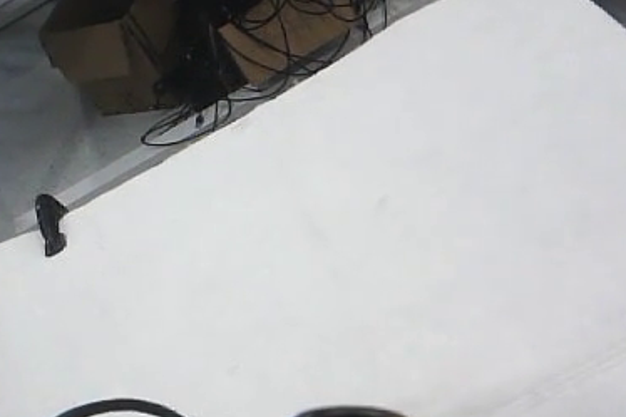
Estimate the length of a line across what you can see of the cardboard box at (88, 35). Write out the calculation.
Physical span ≈ 31.0 cm
Opposite edges: (41, 35), (173, 35)
Span in pixels = 173 - 41 = 132 px
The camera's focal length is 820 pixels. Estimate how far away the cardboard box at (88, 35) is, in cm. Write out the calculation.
Depth = focal length × physical span / span in pixels = 820 × 31.0 / 132 = 192.6 cm
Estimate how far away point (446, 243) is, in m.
0.601
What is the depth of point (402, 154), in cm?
66.8
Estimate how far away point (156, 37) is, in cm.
200.8
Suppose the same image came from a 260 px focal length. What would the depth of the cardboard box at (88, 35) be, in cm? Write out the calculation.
Depth = focal length × physical span / span in pixels = 260 × 31.0 / 132 = 61.1 cm
